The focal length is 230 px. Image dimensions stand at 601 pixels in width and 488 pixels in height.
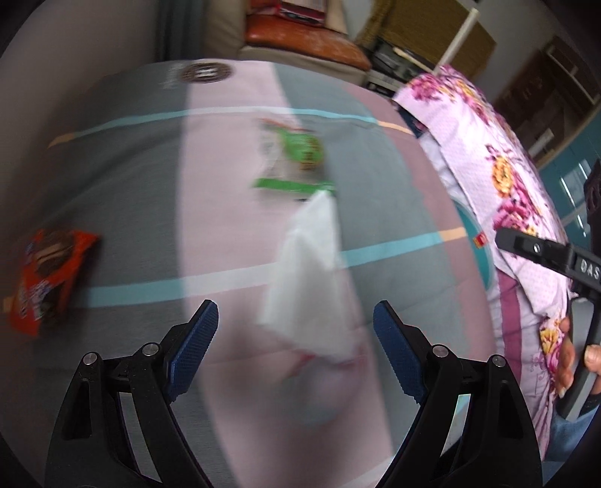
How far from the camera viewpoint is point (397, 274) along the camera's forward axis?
0.685ft

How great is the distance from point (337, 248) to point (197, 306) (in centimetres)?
12.4

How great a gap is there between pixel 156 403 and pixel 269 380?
108 mm

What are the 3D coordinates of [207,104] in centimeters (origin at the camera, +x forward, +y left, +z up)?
(23.1, 10.7, 17.3)

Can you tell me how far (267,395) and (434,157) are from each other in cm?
76.7

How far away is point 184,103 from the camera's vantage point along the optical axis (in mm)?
222

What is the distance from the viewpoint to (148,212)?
0.16 m

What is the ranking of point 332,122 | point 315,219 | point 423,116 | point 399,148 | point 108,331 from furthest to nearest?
point 423,116, point 399,148, point 332,122, point 315,219, point 108,331

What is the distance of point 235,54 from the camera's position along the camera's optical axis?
2.339 feet

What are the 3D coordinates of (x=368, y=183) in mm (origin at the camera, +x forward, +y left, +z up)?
(249, -85, 71)

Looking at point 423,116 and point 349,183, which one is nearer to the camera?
point 349,183

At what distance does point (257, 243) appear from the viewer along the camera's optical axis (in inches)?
7.09

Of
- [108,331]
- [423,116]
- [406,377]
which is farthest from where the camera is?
[423,116]

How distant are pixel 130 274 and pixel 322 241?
159 mm

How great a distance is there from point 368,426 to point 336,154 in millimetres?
280

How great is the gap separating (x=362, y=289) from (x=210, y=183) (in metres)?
0.16

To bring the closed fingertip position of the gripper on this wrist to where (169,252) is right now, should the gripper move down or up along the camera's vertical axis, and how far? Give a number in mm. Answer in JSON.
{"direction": "up", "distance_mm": 29}

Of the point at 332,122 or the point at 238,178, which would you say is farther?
the point at 332,122

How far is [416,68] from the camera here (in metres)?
1.11

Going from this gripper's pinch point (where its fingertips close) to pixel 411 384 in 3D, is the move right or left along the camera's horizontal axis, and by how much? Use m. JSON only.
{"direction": "right", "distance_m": 0.044}

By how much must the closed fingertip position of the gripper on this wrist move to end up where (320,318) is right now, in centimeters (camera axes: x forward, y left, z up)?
(3.9, -2.1, -2.2)

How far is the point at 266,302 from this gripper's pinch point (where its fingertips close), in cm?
3.9

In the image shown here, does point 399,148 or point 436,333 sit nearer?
point 436,333

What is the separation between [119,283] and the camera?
0.435 feet

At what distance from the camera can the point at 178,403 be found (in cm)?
11.3

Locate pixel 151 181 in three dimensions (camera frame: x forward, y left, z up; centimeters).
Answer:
(17.2, 12.6, 5.6)

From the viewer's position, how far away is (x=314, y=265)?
0.19 meters
